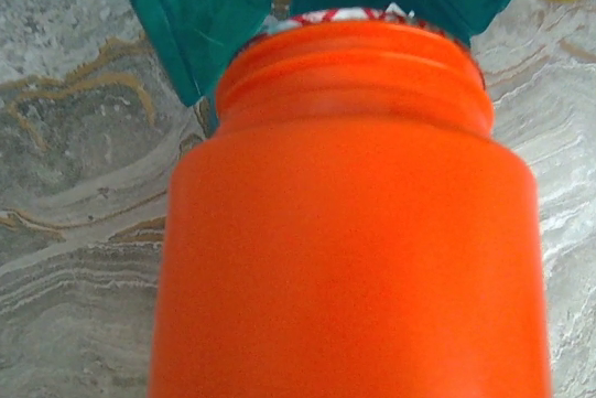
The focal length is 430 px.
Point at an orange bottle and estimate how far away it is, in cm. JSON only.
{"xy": [350, 355], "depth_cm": 5.0}
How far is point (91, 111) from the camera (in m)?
0.100
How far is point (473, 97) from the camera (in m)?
0.067
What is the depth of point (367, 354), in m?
0.050
